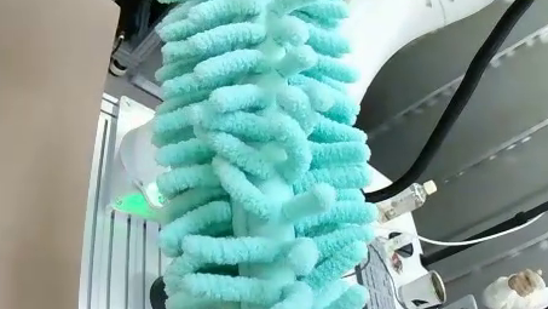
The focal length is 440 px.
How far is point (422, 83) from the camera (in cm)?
261.5
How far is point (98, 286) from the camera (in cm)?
59.2
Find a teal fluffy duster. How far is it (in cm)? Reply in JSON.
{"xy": [267, 215], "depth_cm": 11.2}
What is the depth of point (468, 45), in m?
2.39
